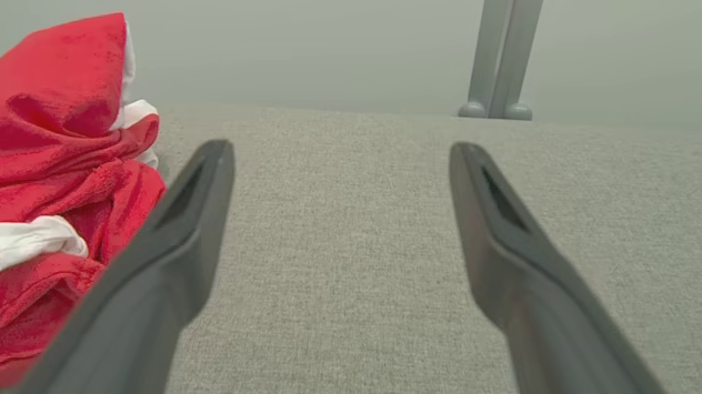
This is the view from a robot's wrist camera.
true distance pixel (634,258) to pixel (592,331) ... 30 centimeters.
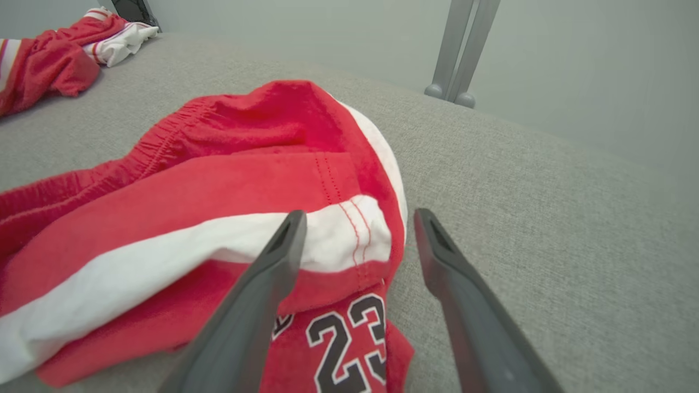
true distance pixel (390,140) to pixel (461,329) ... 19 centimeters.
